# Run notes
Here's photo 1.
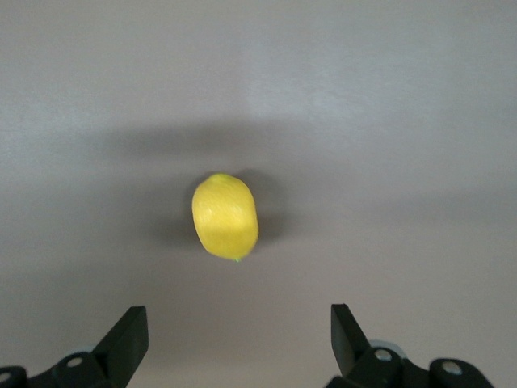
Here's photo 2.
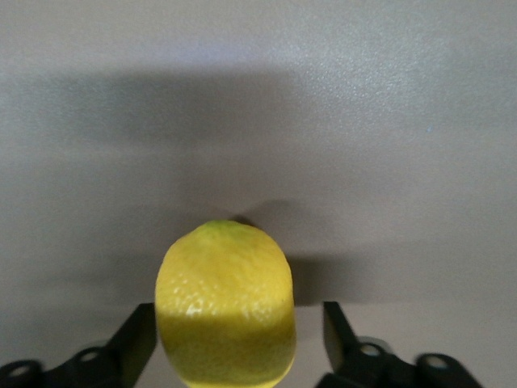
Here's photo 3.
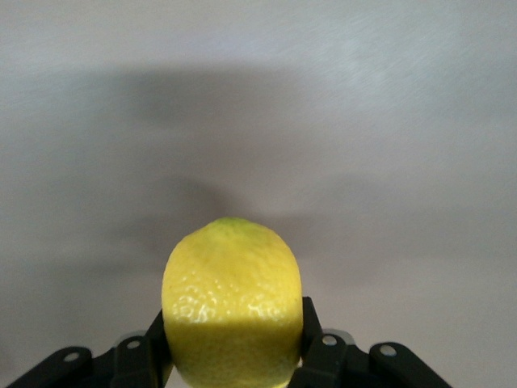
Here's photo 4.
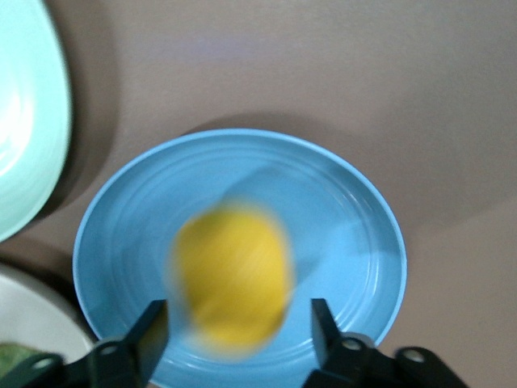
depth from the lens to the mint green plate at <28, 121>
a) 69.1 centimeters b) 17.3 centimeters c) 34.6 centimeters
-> b
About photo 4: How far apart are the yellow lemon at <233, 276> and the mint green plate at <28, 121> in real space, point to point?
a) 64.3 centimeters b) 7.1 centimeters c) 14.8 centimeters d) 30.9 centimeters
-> c
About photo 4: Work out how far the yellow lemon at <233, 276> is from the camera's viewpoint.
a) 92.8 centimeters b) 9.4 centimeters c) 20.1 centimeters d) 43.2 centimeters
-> c
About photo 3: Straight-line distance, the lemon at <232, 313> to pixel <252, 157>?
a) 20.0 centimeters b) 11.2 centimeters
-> b
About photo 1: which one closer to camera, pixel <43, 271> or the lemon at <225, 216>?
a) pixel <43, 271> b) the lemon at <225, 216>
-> b
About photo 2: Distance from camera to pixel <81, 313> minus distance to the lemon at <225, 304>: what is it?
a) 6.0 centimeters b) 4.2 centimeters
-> a
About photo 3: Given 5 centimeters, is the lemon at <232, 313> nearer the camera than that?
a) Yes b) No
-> b
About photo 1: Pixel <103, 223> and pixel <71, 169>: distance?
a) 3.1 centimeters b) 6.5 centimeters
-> b
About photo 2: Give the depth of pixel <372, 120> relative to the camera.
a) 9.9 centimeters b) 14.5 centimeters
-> b
